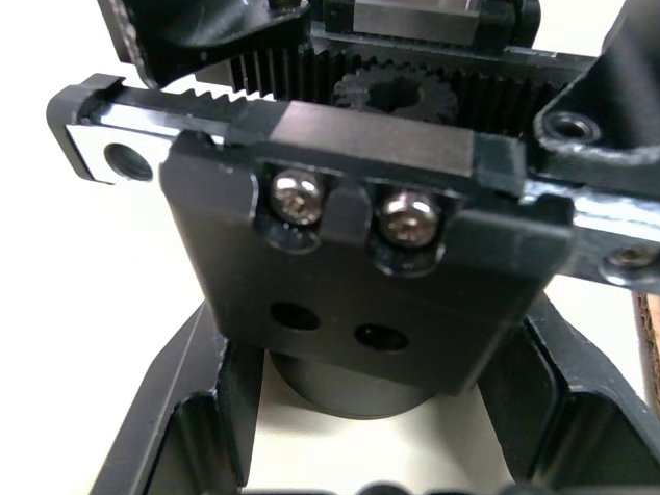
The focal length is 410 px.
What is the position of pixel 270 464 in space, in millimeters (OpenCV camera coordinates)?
(-12, 42, 79)

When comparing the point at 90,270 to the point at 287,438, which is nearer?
the point at 287,438

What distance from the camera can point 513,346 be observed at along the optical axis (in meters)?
0.068

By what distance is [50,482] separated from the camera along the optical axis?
7.6cm

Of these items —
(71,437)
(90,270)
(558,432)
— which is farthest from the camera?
(90,270)

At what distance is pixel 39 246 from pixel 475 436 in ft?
0.390

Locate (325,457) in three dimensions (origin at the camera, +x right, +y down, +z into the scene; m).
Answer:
(-0.001, 0.041, 0.079)

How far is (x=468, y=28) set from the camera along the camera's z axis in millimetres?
60

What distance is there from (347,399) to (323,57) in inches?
2.34

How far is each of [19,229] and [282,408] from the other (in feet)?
0.299

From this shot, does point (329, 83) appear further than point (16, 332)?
No

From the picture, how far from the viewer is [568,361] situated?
60mm

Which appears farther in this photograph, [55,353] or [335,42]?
[55,353]

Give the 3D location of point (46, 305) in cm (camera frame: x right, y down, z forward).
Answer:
(-6.9, 1.4, 9.9)

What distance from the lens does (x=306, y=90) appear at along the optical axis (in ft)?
0.223

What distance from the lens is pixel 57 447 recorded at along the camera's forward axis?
0.079m

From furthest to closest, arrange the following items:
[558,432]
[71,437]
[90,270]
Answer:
[90,270] > [71,437] > [558,432]

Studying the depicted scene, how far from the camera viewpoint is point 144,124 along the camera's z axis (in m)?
0.052

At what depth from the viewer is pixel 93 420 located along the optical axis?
8.3 cm

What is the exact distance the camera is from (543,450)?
0.062 meters

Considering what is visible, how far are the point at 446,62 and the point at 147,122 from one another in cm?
4.4

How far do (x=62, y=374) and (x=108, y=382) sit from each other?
0.035ft

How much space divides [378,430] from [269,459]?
0.022m
